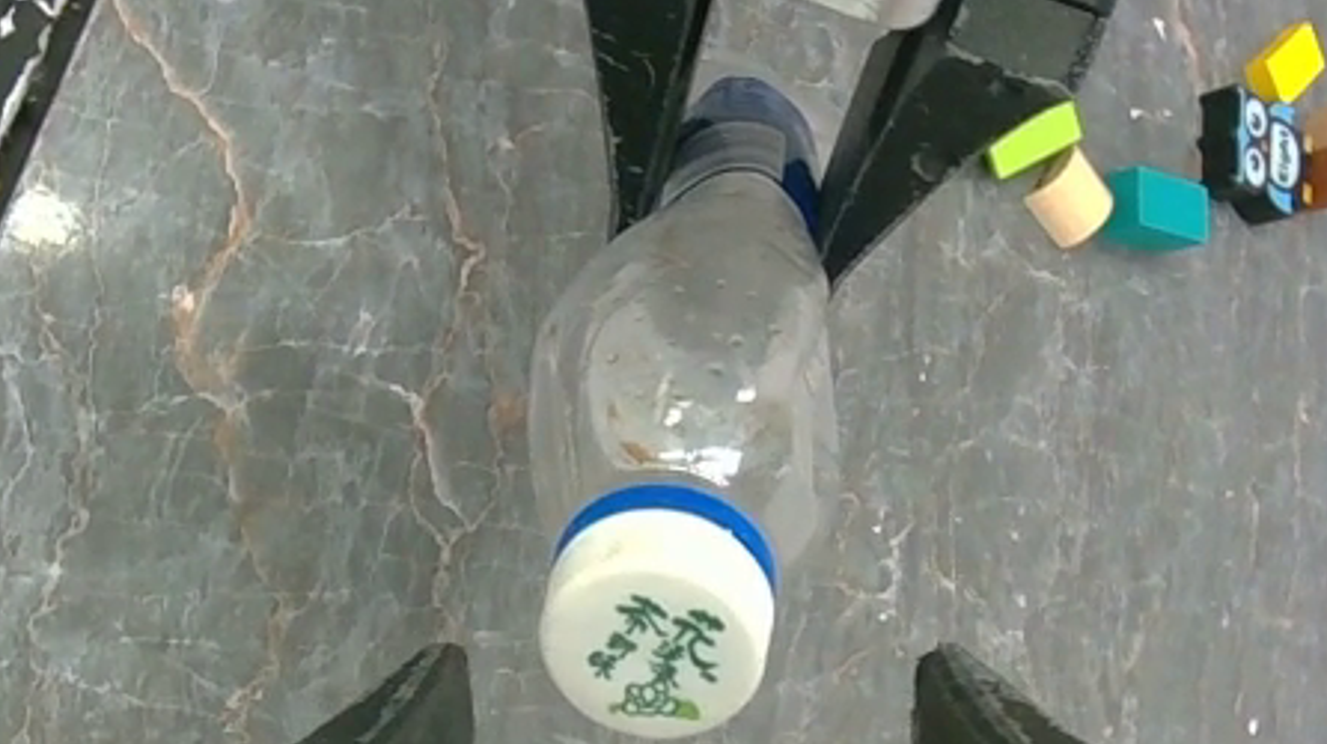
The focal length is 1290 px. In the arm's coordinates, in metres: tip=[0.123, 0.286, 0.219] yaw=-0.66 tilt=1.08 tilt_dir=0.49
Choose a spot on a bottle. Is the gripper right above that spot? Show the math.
Bottle: at (679, 391)
Going straight down, the gripper lands at: (607, 653)
Gap right in the image ≈ 0.022 m
Gap up in the image ≈ 0.037 m
Image right, in the arm's axes = (cos(yaw), sin(yaw)) = (cos(-0.66), sin(-0.66)) = (0.790, -0.613)
Image up, in the arm's axes = (-sin(yaw), cos(yaw)) = (0.613, 0.790)
Move = gap right × image right + gap up × image up = 0.022 × (0.790, -0.613) + 0.037 × (0.613, 0.790) = (0.040, 0.016) m
New position = tip + move = (0.123, 0.286) + (0.040, 0.016) = (0.163, 0.302) m
Length of the move = √(0.040² + 0.016²) = 0.043 m
Lined up (within 0.02 m)? 0.043 ≥ 0.02, so no
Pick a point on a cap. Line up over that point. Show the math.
Cap: at (662, 593)
Going straight down, the gripper lands at: (607, 653)
Gap right in the image ≈ 0.004 m
Gap up in the image ≈ 0.008 m
Image right, in the arm's axes = (cos(yaw), sin(yaw)) = (cos(-0.66), sin(-0.66)) = (0.790, -0.613)
Image up, in the arm's axes = (-sin(yaw), cos(yaw)) = (0.613, 0.790)
Move = gap right × image right + gap up × image up = 0.004 × (0.790, -0.613) + 0.008 × (0.613, 0.790) = (0.008, 0.004) m
New position = tip + move = (0.123, 0.286) + (0.008, 0.004) = (0.131, 0.290) m
Length of the move = √(0.008² + 0.004²) = 0.009 m
Lined up before the move (within 0.02 m)? 0.009 < 0.02, so yes
